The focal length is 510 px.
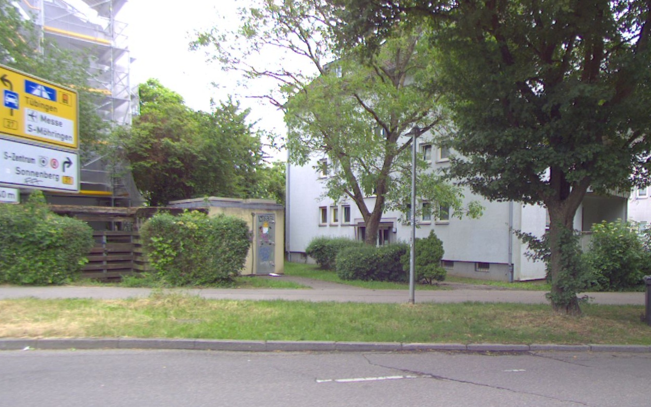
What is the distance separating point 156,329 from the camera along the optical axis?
749cm

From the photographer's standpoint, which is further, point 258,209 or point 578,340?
point 258,209

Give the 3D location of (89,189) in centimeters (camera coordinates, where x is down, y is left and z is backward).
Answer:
(-48, 956, -2204)

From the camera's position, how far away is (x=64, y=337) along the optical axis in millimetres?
7143

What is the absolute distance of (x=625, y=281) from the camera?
1756cm

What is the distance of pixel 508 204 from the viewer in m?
20.1

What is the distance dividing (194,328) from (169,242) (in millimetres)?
7753

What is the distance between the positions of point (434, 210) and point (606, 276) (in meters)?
6.74

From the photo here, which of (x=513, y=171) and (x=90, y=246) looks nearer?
(x=513, y=171)

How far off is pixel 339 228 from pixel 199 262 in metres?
14.8

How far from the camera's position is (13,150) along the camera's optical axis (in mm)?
8460

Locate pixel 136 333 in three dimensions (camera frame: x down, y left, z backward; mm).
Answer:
(1768, 2632, -7327)

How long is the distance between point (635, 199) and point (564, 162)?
33.3 metres

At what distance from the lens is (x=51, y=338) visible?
707 centimetres

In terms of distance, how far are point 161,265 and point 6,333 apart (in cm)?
749

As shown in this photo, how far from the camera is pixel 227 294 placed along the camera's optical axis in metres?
11.3

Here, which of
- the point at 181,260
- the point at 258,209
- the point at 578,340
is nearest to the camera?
the point at 578,340

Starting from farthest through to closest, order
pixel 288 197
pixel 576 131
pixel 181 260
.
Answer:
pixel 288 197 > pixel 181 260 > pixel 576 131

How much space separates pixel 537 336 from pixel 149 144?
17.8 meters

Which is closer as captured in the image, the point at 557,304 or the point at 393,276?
the point at 557,304

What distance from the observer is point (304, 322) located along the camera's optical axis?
8368 millimetres

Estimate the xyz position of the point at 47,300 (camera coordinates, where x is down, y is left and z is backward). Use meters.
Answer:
(1.78, 5.19, -10.06)

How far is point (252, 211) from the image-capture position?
63.9 ft
